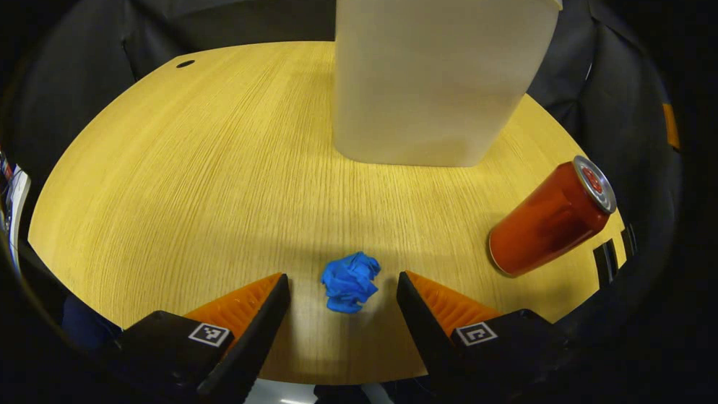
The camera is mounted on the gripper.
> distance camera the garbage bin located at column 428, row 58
12.6 cm
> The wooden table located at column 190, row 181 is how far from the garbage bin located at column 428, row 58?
23.9 cm
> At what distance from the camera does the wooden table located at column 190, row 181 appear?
18.1 cm
